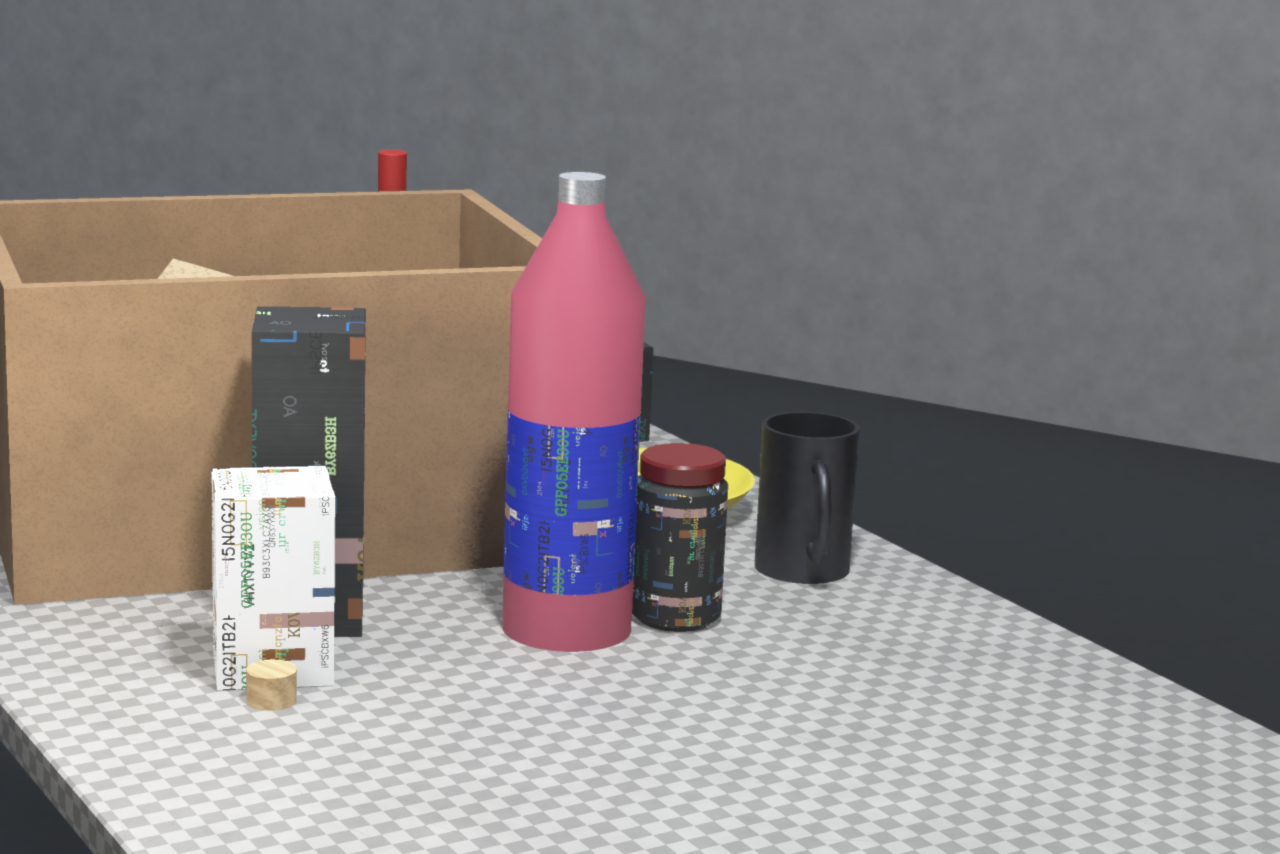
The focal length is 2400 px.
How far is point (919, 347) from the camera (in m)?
4.880
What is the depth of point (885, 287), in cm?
488.5
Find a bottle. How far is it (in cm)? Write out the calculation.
Pixel: (573, 432)
Edge pixels: (568, 651), (581, 172)
Size in the image = √((581 − 568)² + (651 − 172)²) = 479 px
Physical size ≈ 31.7 cm
Distance = focal length × physical size ÷ size in the image = 2400 × 31.7 ÷ 479 = 158.8 cm
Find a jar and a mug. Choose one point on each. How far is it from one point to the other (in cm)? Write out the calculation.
Jar: at (680, 537), depth ≈ 161.0 cm
Mug: at (806, 497), depth ≈ 172.0 cm
Offset in the image plane ≈ 9.5 cm
Depth offset = 172.0 − 161.0 = 11.0 cm
Distance = √(offset in the image plane² + depth offset²) = √(9.5² + 11.0²) = 14.5 cm
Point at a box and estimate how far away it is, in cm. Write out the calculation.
Pixel: (273, 572)
Edge pixels: (273, 468), (273, 659)
Size in the image = 659 − 468 = 191 px
Physical size ≈ 12.0 cm
Distance = focal length × physical size ÷ size in the image = 2400 × 12.0 ÷ 191 = 150.8 cm
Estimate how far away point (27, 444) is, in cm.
160.3
